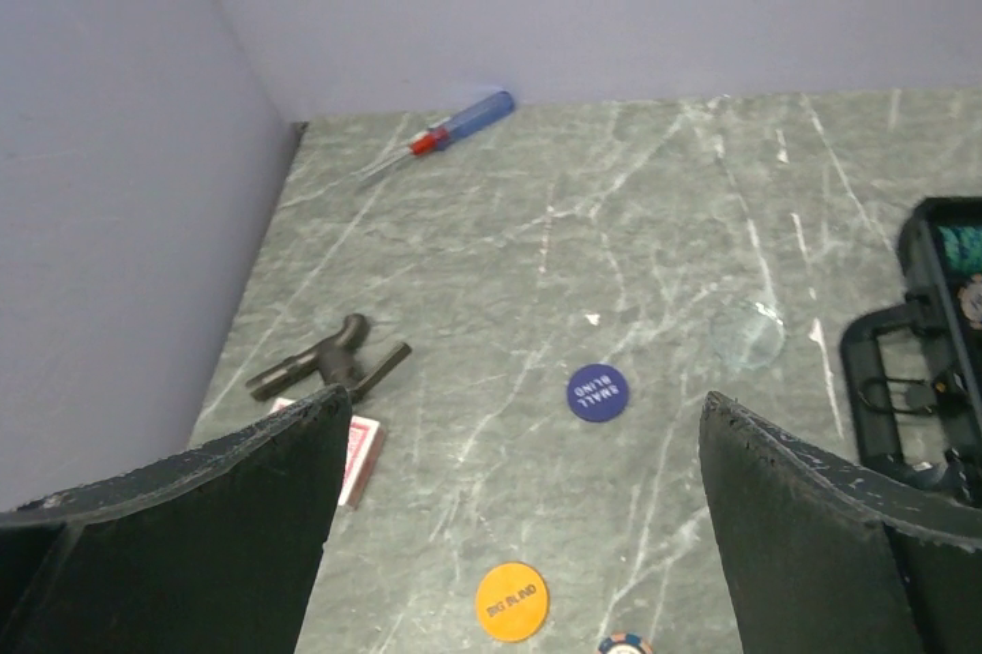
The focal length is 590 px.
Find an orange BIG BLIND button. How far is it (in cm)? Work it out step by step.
Pixel: (512, 589)
Edges: (476, 602), (547, 602)
Size in the image = 547 - 476 = 71 px
True size ≈ 4.7 cm
Depth = focal length · true size / size in the image = 590 · 4.7 / 71 = 39.1 cm
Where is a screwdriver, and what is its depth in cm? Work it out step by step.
Pixel: (491, 109)
Edges: (360, 178), (512, 98)
Size in the image = √((512 - 360)² + (178 - 98)²) = 172 px
True size ≈ 18.0 cm
Depth = focal length · true size / size in the image = 590 · 18.0 / 172 = 61.7 cm
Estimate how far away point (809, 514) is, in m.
0.085
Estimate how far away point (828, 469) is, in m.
0.094
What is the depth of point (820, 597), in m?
0.082
